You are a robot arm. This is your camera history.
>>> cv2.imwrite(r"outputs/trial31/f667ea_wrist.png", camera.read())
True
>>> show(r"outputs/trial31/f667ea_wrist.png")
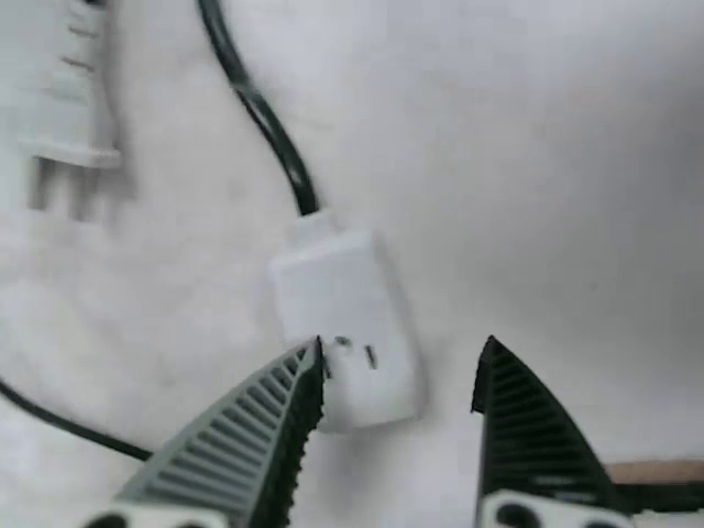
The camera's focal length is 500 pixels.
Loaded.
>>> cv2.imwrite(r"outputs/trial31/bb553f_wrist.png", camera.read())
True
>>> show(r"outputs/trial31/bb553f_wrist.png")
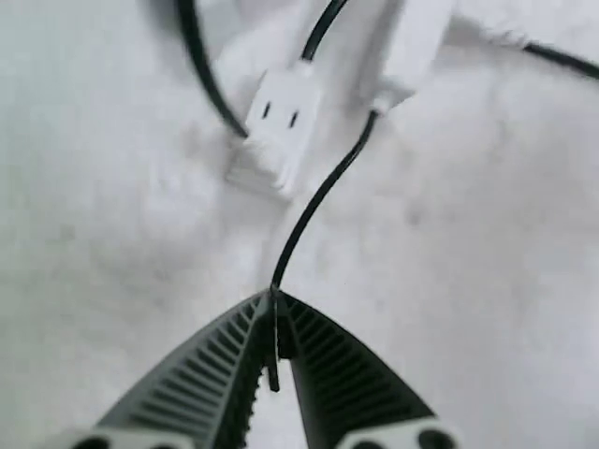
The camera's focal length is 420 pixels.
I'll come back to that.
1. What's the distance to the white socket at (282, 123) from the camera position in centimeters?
Along the camera's viewing axis, the white socket at (282, 123) is 17.2 cm out.
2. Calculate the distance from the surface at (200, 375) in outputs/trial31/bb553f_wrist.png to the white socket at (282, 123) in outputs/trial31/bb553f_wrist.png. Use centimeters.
Measured point to point, the surface at (200, 375) in outputs/trial31/bb553f_wrist.png and the white socket at (282, 123) in outputs/trial31/bb553f_wrist.png are 11.1 cm apart.
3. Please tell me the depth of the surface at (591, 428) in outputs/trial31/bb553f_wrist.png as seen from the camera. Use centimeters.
The z-distance from the camera to the surface at (591, 428) in outputs/trial31/bb553f_wrist.png is 18.4 cm.
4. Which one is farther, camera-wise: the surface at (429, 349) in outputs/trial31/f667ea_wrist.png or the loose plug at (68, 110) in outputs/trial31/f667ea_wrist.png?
Out of the surface at (429, 349) in outputs/trial31/f667ea_wrist.png and the loose plug at (68, 110) in outputs/trial31/f667ea_wrist.png, the one further from the camera is the surface at (429, 349) in outputs/trial31/f667ea_wrist.png.
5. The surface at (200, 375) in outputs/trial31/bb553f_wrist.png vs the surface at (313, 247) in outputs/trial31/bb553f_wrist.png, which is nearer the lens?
Comparing the surface at (200, 375) in outputs/trial31/bb553f_wrist.png with the surface at (313, 247) in outputs/trial31/bb553f_wrist.png, the nearer to the camera is the surface at (200, 375) in outputs/trial31/bb553f_wrist.png.
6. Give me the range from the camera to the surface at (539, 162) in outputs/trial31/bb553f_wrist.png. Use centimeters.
Relative to the camera, the surface at (539, 162) in outputs/trial31/bb553f_wrist.png sits at a depth of 18.5 cm.
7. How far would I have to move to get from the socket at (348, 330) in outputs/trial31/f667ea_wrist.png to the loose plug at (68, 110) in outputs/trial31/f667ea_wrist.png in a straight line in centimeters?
The distance from the socket at (348, 330) in outputs/trial31/f667ea_wrist.png to the loose plug at (68, 110) in outputs/trial31/f667ea_wrist.png is 9.0 cm.
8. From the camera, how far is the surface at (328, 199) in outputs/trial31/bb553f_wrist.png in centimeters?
The depth at the surface at (328, 199) in outputs/trial31/bb553f_wrist.png is 19.2 cm.
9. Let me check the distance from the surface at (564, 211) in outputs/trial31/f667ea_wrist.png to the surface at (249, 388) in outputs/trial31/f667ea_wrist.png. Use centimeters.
The distance separating the surface at (564, 211) in outputs/trial31/f667ea_wrist.png and the surface at (249, 388) in outputs/trial31/f667ea_wrist.png is roughly 8.8 cm.
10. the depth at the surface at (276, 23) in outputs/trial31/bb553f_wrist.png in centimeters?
From the look of it, the surface at (276, 23) in outputs/trial31/bb553f_wrist.png is 19.2 cm from the camera.
